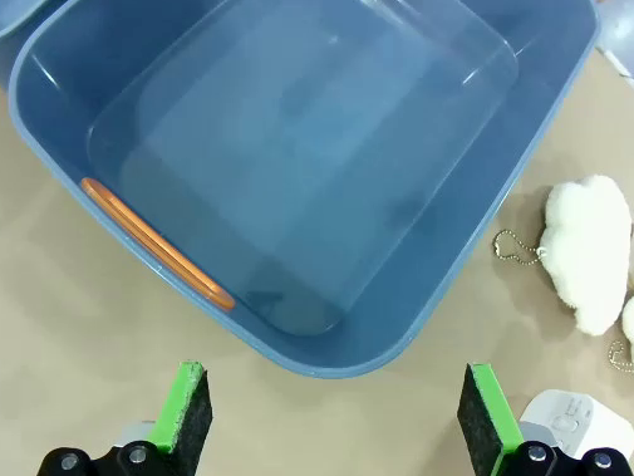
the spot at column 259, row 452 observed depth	23.4 cm
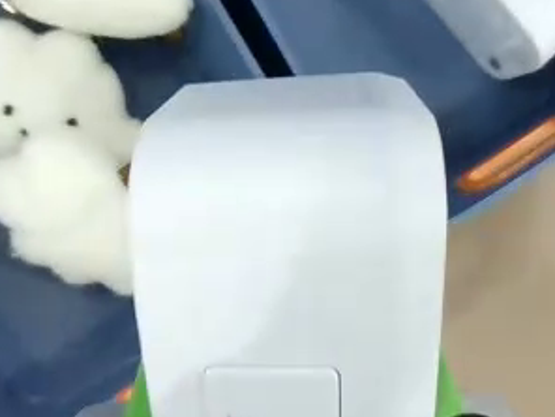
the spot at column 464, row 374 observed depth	41.7 cm
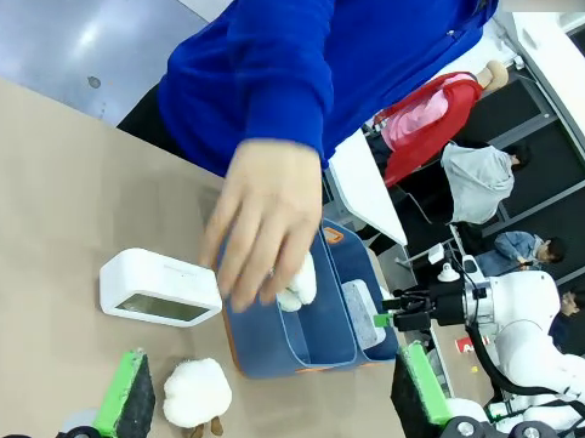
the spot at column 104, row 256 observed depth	46.7 cm
